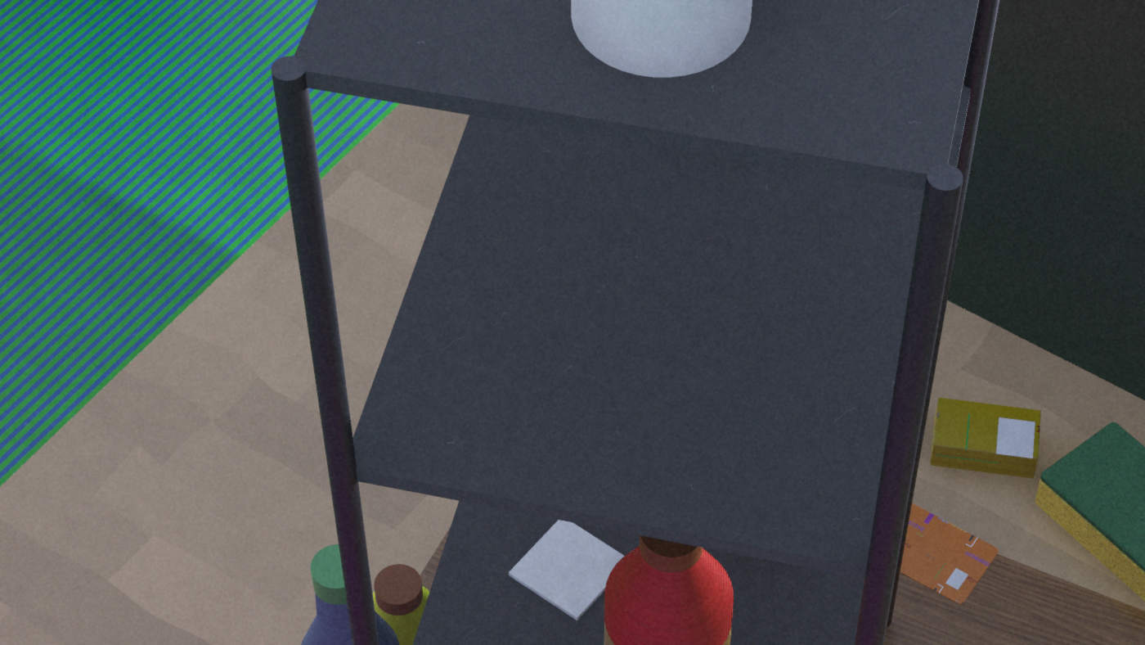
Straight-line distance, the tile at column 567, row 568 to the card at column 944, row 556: 0.41 m.
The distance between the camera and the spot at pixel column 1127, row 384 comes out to 1.98 m.
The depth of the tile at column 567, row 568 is 1.36 m.
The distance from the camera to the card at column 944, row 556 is 1.68 m.
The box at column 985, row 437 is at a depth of 1.71 m.
